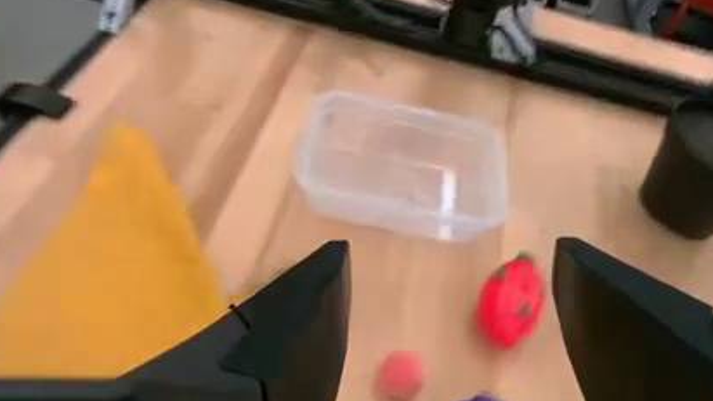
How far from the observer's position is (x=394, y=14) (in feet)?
2.20

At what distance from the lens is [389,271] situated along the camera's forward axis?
1.469 ft

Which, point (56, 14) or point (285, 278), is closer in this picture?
point (285, 278)

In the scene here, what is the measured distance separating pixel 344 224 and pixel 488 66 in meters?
0.30

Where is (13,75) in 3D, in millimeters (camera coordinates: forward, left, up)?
(1669, 994, 365)

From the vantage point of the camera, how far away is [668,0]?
7.669 feet

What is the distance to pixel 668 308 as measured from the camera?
0.07 metres

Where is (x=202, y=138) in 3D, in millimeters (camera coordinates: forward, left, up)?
(510, 137, 57)

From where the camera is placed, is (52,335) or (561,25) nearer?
(52,335)

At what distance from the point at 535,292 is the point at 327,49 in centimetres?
36.2

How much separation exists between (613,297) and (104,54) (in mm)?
584

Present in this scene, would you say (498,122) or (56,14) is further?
(56,14)

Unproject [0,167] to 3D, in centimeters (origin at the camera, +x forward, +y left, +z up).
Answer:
(45.9, 28.0, 2.7)

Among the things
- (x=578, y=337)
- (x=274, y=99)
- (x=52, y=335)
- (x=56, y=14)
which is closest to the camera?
(x=578, y=337)

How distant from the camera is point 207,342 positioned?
6.7 centimetres

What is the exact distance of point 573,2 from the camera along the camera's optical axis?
2.09 meters

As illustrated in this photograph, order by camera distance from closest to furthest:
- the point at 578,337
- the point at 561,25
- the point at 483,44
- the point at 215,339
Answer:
the point at 215,339 < the point at 578,337 < the point at 483,44 < the point at 561,25

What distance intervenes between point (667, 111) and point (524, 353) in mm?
390

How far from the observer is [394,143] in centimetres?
53.1

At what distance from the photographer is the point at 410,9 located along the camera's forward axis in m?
0.67

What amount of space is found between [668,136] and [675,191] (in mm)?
51

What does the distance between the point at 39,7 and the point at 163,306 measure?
1.89 m

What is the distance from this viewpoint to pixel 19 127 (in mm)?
487
